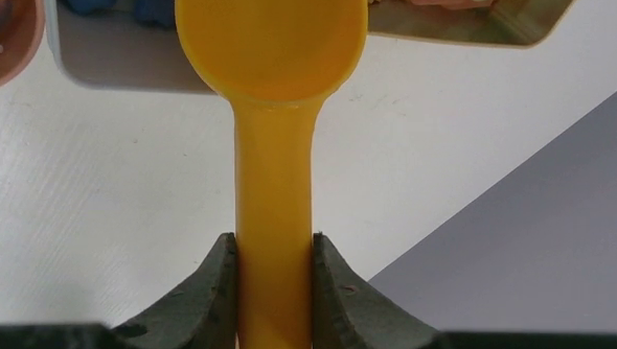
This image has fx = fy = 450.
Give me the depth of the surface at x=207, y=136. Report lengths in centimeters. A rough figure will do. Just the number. 26
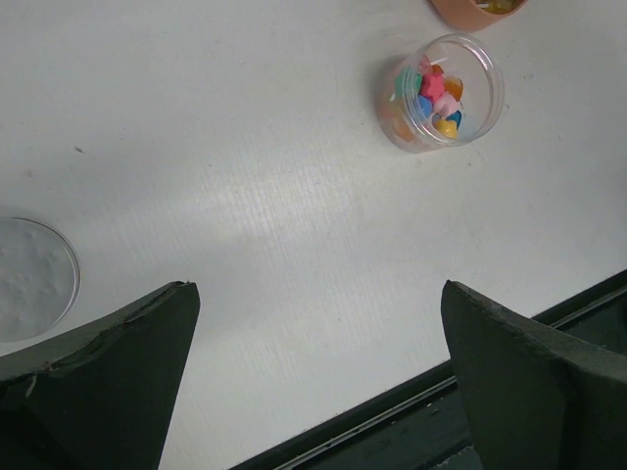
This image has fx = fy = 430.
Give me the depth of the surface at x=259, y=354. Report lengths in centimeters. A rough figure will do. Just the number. 35
